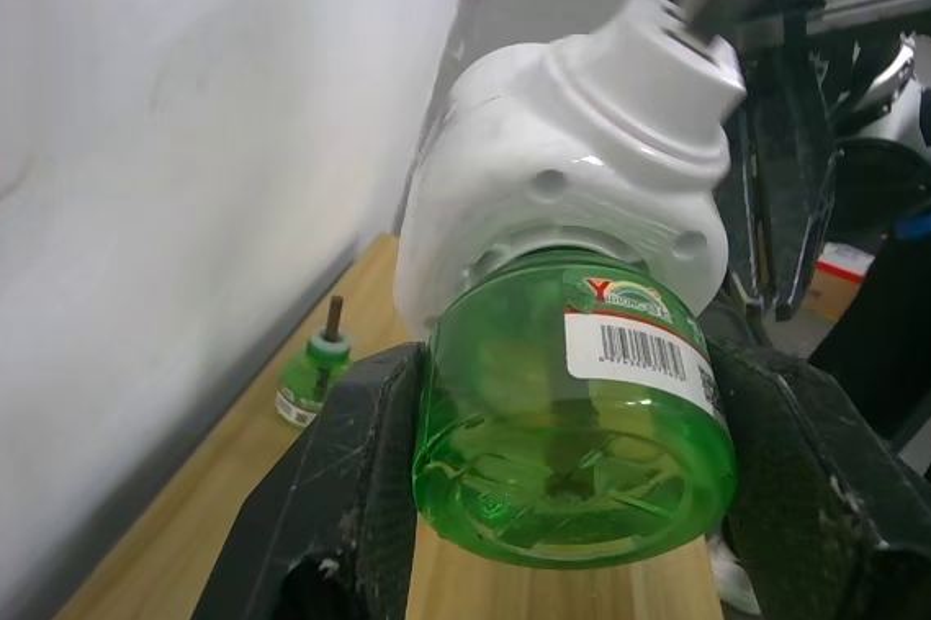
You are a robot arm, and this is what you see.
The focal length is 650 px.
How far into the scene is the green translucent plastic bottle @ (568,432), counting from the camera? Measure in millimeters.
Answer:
The green translucent plastic bottle @ (568,432) sits about 75 millimeters away.
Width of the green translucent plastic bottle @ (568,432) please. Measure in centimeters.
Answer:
My estimate is 3.8 centimeters.
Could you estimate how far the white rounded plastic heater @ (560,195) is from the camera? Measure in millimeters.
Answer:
Somewhere near 94 millimeters.
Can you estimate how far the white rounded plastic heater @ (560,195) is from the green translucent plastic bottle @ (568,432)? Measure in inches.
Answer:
It comes to 1.4 inches.
